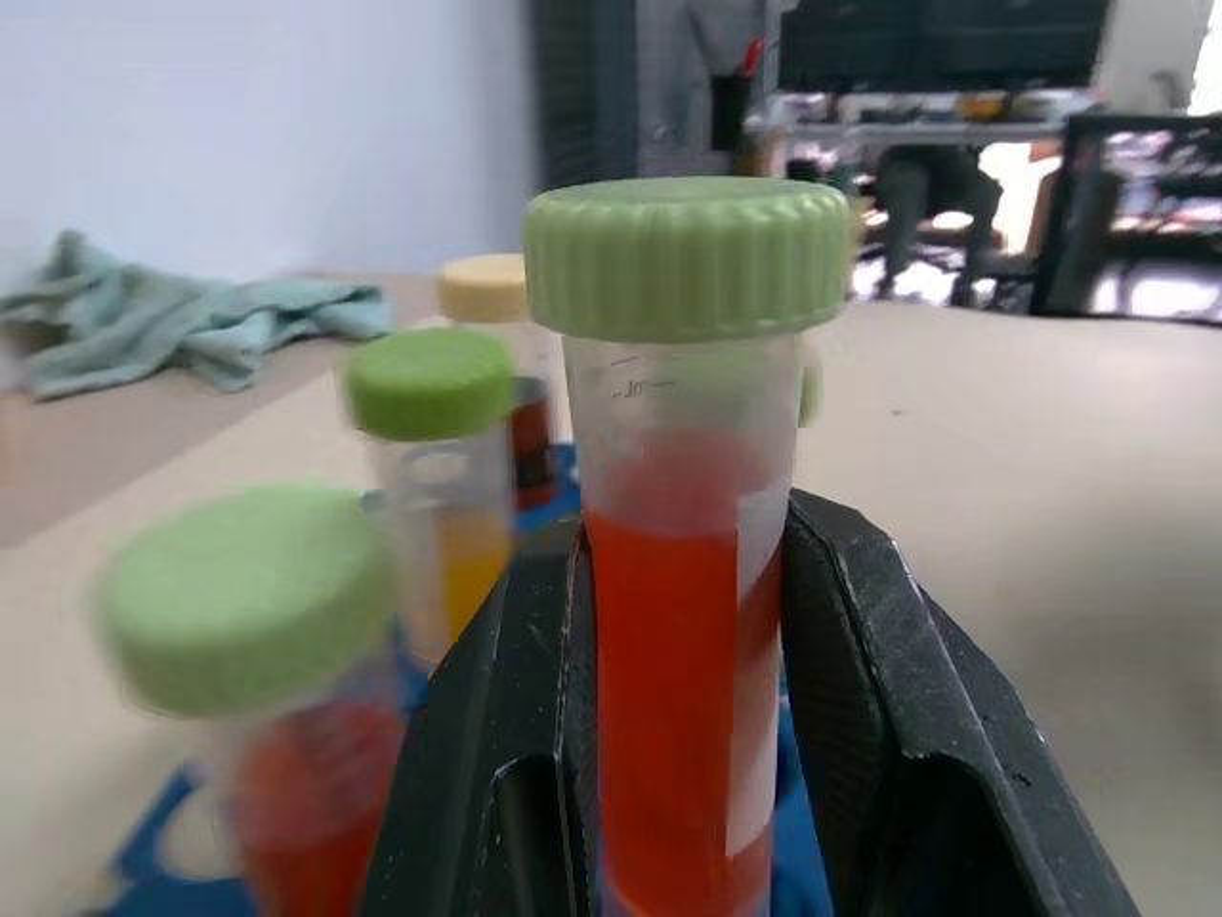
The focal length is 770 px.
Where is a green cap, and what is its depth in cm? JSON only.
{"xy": [642, 258], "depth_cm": 6.7}
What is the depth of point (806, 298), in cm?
6.9
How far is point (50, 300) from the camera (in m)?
0.474
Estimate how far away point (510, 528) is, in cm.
18.0
